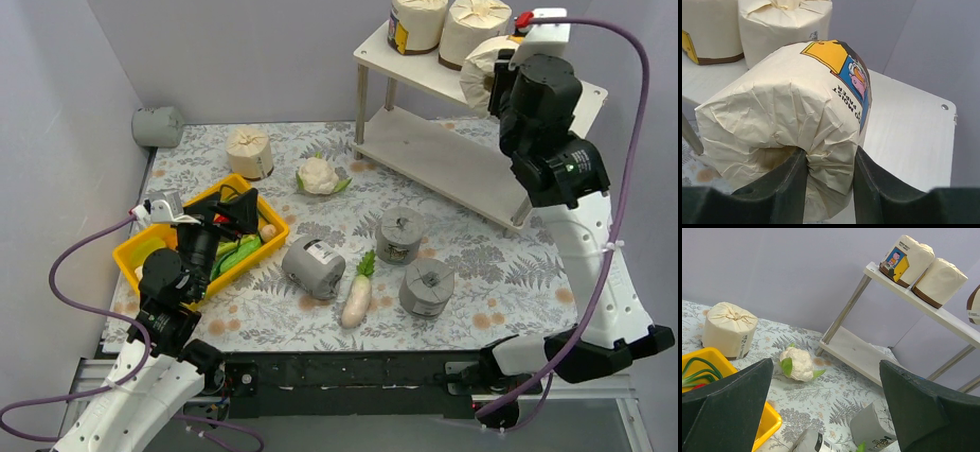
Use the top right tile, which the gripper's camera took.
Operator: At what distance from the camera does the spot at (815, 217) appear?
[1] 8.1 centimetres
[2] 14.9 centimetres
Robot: [2]
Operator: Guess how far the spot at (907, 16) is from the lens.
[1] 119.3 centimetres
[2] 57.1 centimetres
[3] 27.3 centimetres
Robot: [2]
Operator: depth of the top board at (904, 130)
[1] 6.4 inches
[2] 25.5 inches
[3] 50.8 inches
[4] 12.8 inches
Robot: [4]
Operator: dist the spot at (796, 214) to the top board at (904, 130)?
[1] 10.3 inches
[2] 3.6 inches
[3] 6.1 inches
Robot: [1]
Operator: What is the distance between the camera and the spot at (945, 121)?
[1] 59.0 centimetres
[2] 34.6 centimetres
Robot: [2]
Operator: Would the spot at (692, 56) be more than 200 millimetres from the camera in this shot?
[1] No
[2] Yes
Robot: [2]
